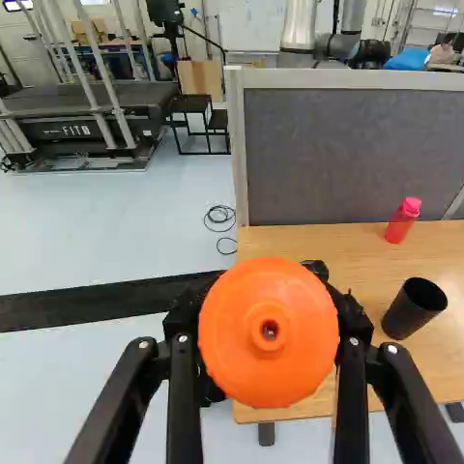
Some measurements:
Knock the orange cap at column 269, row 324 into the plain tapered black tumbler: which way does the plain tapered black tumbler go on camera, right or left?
right

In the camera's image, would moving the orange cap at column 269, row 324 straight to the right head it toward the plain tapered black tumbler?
yes

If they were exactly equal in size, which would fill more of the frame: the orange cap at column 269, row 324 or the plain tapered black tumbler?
the orange cap

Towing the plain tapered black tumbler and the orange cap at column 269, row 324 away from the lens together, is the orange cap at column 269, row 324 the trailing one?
yes

